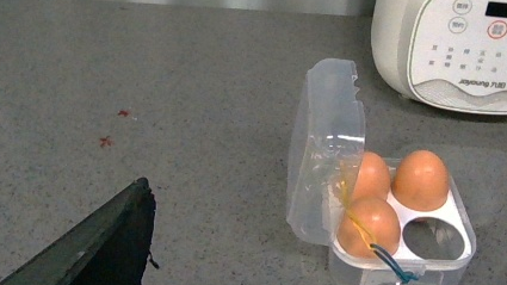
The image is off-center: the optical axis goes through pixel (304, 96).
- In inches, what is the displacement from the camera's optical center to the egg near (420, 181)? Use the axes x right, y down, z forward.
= 3.3, 2.4, 13.5
